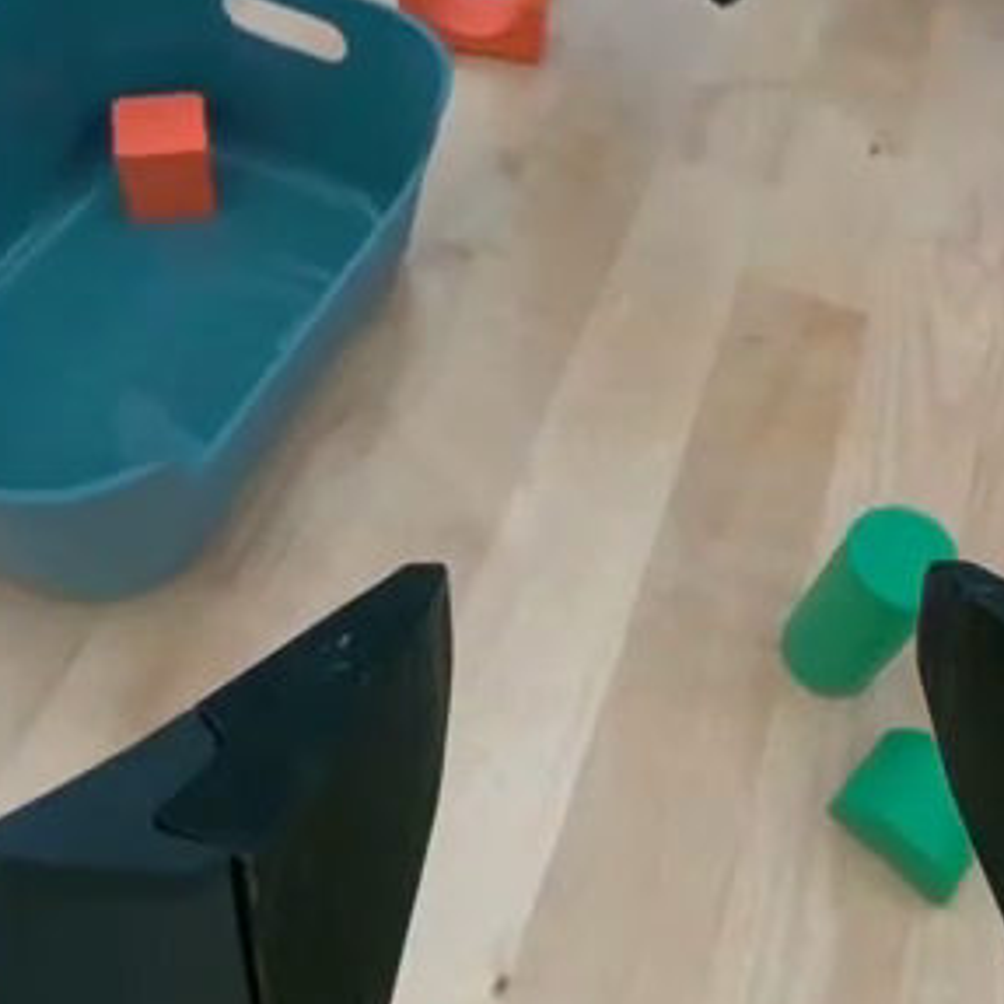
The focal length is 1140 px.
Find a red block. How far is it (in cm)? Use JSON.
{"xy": [159, 124], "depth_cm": 38.2}
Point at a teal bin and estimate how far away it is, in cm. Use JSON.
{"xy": [33, 365], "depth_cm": 35.7}
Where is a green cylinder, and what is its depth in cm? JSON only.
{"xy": [851, 624], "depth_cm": 29.5}
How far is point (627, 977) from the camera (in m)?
0.277
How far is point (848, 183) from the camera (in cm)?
45.2
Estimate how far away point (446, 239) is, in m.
0.411
